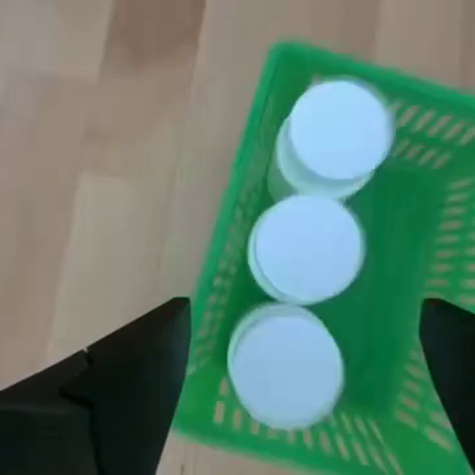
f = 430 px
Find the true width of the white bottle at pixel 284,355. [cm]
3.6 cm

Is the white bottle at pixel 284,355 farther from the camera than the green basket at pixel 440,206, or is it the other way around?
the green basket

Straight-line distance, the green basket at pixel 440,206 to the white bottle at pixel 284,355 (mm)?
128 mm

